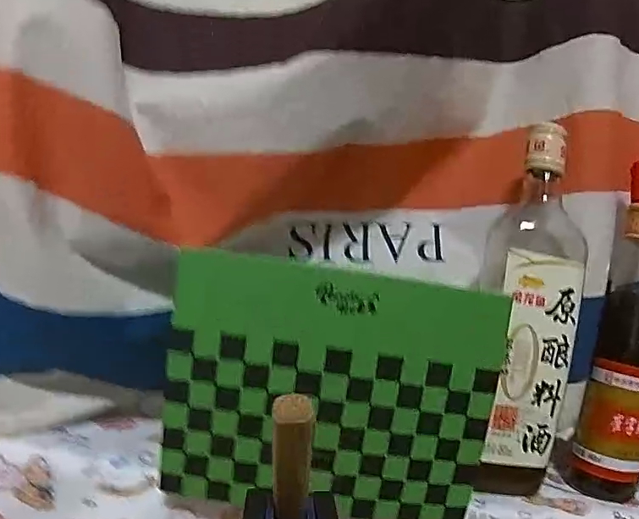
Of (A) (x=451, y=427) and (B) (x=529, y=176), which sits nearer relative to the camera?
(A) (x=451, y=427)

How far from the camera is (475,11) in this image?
367 mm

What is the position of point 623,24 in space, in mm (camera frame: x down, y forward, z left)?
(-216, 360, -258)

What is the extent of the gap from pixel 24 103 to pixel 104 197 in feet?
0.265

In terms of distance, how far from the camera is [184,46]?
342 millimetres

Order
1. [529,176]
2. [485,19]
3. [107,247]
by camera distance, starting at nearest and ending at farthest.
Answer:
[107,247] → [529,176] → [485,19]

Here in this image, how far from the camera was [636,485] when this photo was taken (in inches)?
12.48

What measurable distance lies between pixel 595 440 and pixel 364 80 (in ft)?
0.977

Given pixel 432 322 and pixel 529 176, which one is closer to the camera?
pixel 432 322

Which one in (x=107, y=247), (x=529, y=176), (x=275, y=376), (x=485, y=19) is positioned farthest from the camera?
(x=485, y=19)

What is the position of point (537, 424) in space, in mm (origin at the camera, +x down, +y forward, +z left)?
(102, 310, -147)

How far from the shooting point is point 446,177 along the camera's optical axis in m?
0.407

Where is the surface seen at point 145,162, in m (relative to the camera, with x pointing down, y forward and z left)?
(-0.066, 0.323, 0.111)

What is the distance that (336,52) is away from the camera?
310 mm

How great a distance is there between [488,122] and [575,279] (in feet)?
0.521

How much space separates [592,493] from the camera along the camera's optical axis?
32.0 cm

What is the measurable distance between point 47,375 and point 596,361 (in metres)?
0.393

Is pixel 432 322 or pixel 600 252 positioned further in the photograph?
pixel 600 252

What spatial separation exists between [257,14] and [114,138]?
141 millimetres

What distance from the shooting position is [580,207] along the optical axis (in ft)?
1.152

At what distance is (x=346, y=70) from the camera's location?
0.316m

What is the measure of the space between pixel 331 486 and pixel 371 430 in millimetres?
37

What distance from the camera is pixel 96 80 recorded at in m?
0.293
